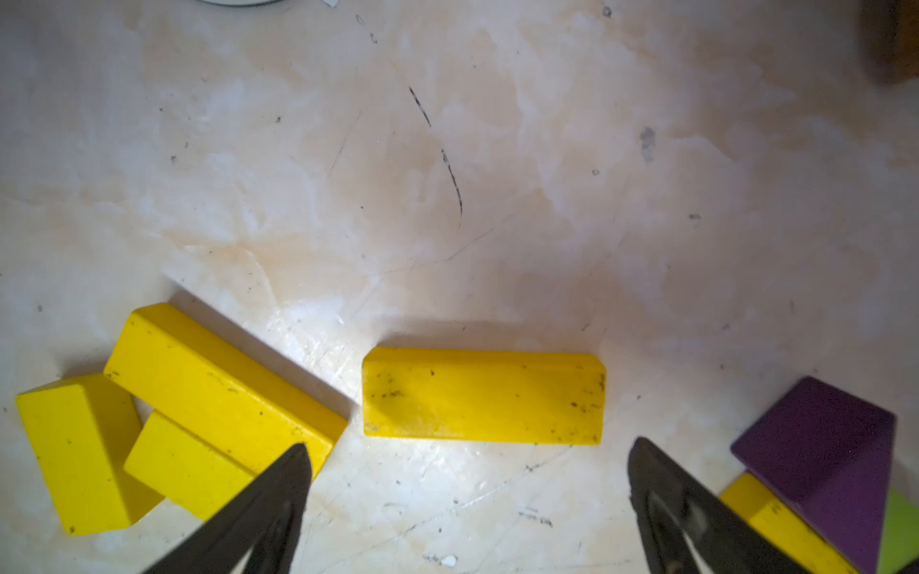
How far should the end effector advance along its axis to be level with the purple block near (821, 437)?
18 mm
Does the end effector need a leftward or rightward shift to align with the purple block near (821, 437)?
right
